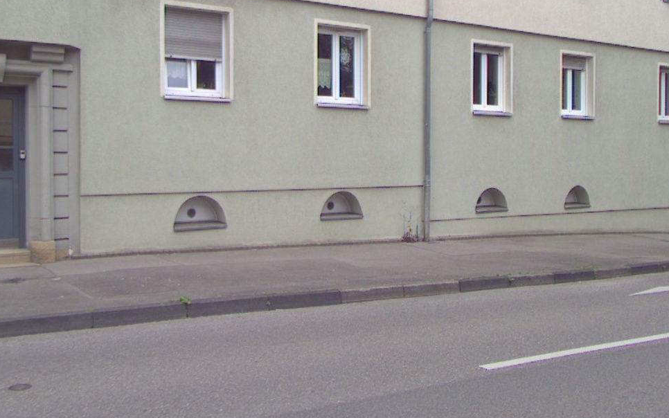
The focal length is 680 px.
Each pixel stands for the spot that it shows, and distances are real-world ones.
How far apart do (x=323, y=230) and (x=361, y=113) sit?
224cm

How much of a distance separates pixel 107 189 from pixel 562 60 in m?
11.1

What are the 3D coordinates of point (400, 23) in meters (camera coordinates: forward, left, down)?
(13.08, -1.25, -3.45)

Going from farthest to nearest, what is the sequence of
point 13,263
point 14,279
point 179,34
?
point 179,34 → point 13,263 → point 14,279

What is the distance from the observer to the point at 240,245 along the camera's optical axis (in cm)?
1133

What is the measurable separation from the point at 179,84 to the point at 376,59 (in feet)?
13.0

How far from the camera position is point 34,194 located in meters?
9.41

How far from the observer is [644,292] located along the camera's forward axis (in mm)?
9648

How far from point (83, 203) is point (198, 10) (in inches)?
139

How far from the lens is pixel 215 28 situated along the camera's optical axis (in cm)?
1104

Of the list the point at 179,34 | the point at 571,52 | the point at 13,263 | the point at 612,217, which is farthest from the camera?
the point at 612,217

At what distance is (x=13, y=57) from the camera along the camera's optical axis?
9205 millimetres

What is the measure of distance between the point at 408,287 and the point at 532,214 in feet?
24.7

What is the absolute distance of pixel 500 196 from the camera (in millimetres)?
15084

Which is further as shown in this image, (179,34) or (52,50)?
(179,34)

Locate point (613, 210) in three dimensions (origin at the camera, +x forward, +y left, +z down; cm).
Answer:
(1745, -685, 0)

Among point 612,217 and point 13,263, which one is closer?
point 13,263

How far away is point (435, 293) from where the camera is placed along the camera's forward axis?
8951 mm

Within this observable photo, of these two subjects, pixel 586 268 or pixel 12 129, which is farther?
pixel 586 268

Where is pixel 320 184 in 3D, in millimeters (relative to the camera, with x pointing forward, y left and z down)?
(12324, 270, -438)

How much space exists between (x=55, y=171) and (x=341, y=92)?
541 cm

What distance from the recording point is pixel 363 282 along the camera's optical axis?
8744mm

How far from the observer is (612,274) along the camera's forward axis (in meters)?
11.4
